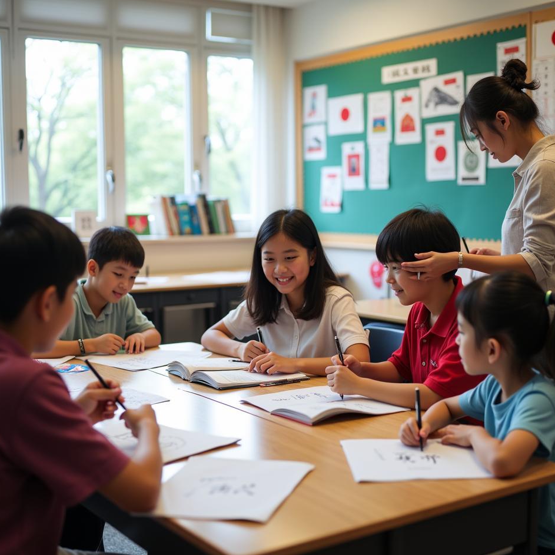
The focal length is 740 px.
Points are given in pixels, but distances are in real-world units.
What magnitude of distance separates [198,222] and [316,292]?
2.86 metres

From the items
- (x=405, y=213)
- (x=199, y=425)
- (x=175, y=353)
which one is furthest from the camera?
(x=175, y=353)

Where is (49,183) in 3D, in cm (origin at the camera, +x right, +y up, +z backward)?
(-148, 61, -475)

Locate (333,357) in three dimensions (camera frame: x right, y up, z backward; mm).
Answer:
(145, -208, -1915)

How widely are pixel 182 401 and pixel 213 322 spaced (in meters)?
2.48

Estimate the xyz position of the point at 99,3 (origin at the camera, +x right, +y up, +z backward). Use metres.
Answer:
(-1.16, 1.79, -4.78)

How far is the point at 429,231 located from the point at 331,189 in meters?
3.29

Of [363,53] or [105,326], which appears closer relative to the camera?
[105,326]

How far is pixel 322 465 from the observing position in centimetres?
136

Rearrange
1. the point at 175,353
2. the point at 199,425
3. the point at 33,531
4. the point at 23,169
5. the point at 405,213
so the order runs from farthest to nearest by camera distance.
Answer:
the point at 23,169 > the point at 175,353 > the point at 405,213 > the point at 199,425 > the point at 33,531

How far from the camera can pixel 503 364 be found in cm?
144

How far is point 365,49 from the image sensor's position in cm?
481

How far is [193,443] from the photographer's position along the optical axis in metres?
1.48

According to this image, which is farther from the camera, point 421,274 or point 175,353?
point 175,353

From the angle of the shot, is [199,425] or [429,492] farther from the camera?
[199,425]

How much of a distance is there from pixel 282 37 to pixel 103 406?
4.47 meters

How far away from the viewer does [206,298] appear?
14.1 feet

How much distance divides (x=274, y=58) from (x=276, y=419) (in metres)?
4.19

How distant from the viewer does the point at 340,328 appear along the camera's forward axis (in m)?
2.36

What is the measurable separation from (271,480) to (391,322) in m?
2.14

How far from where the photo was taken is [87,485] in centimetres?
110

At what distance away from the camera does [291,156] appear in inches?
217

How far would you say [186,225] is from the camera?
5.13m
